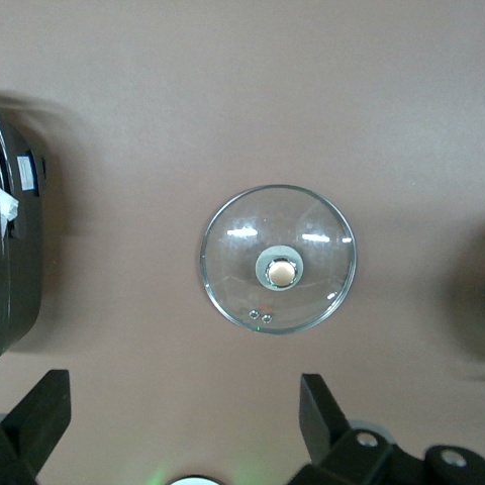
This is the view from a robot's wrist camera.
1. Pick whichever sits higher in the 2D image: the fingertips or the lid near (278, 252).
The lid near (278, 252) is higher in the 2D image.
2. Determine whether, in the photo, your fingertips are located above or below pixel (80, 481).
In the photo, the fingertips are above pixel (80, 481).
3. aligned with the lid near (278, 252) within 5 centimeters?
No.
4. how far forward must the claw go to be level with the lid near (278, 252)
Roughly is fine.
About 16 inches, forward only.
